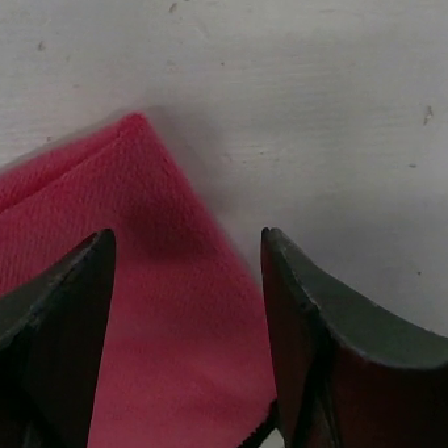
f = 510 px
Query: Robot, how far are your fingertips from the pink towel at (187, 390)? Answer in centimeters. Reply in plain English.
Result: Approximately 9 cm.
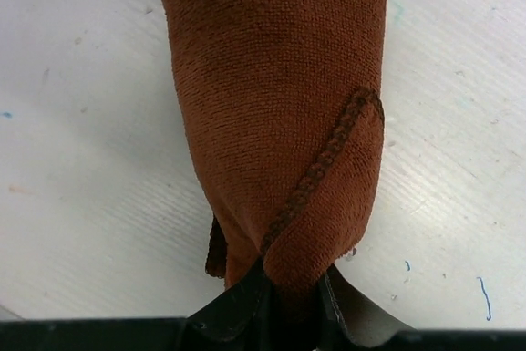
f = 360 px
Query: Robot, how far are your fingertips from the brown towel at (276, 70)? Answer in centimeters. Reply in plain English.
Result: Approximately 7 cm.
